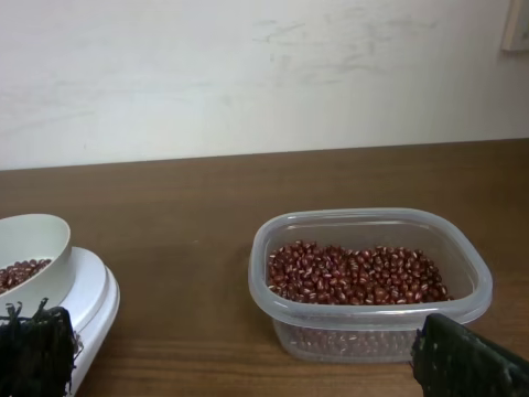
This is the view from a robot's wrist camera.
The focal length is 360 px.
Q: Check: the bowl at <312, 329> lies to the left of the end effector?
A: No
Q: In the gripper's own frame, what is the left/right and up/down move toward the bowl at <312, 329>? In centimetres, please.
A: Right 3.8 cm, down 9.4 cm
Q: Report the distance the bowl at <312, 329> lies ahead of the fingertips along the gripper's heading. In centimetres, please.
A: Approx. 9.5 cm
